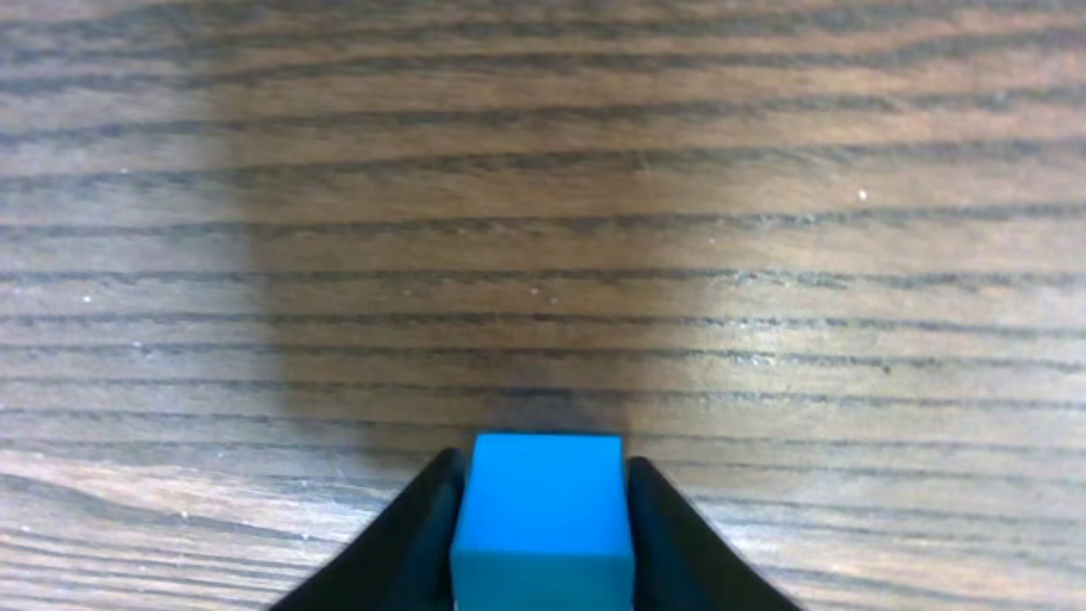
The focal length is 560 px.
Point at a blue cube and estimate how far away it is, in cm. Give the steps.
Position in the image: (540, 545)
Edges: (459, 522), (628, 522)
Apparent size = 628 − 459 = 169 px
Physical size ≈ 2.5 cm
Depth = focal length × physical size ÷ apparent size = 560 × 2.5 ÷ 169 = 8.3 cm
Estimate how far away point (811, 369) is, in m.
0.10
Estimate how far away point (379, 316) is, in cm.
9.4
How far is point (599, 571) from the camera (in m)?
0.08
